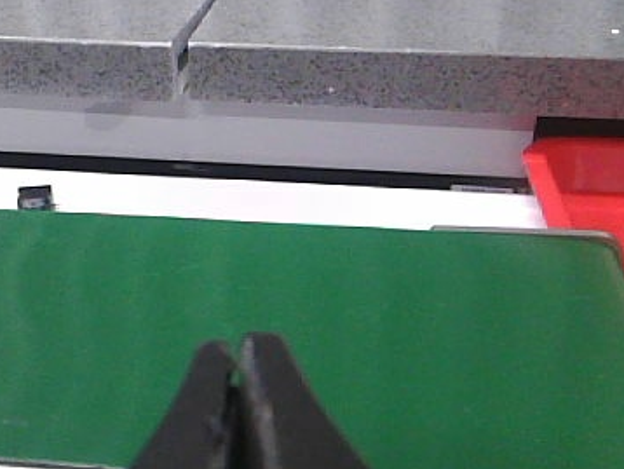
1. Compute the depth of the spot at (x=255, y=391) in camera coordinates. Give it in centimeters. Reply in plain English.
The camera is separated from the spot at (x=255, y=391) by 9.7 cm.
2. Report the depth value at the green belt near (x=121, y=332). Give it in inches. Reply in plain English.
Along the camera's viewing axis, the green belt near (x=121, y=332) is 12.3 in out.
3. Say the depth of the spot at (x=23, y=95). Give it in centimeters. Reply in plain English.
In camera coordinates, the spot at (x=23, y=95) has a depth of 54.2 cm.
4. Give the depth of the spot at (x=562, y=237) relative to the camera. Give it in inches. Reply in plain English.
Along the camera's viewing axis, the spot at (x=562, y=237) is 14.9 in out.
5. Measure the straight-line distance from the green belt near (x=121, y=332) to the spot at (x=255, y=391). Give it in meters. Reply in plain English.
The Euclidean distance from the green belt near (x=121, y=332) to the spot at (x=255, y=391) measures 0.224 m.
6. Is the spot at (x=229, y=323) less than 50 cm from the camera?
Yes
